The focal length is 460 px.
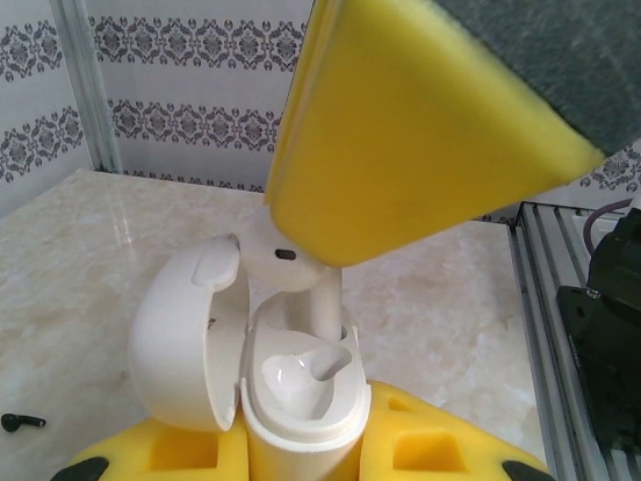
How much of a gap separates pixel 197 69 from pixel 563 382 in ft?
2.134

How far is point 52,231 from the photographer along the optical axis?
61.2 centimetres

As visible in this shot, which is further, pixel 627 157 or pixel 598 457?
pixel 627 157

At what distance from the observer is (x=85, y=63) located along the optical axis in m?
0.742

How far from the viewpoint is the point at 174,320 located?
68 mm

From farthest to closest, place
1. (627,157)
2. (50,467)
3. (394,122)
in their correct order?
(627,157), (50,467), (394,122)

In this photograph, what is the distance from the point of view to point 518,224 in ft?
2.239

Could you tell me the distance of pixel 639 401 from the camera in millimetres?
386

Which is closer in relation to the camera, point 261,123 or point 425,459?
point 425,459

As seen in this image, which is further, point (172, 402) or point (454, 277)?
point (454, 277)

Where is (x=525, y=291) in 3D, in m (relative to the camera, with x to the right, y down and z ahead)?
(0.235, 0.058, 0.533)

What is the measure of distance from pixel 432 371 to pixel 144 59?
648 mm

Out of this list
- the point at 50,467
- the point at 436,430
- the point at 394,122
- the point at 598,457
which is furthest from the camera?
the point at 598,457

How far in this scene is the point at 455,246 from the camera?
60.0 cm

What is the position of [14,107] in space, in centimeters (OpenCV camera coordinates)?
(-45.5, -19.8, 65.4)

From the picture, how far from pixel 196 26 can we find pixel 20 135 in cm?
31.5

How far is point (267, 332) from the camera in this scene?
0.291ft

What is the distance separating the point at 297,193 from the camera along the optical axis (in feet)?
0.215

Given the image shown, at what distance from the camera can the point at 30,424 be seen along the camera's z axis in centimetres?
36.0

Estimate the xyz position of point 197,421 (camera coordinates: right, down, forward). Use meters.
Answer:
(-0.019, 0.028, 0.070)

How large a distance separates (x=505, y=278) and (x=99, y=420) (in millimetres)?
451

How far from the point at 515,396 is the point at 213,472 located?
15.53 inches

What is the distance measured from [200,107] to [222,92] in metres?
0.051
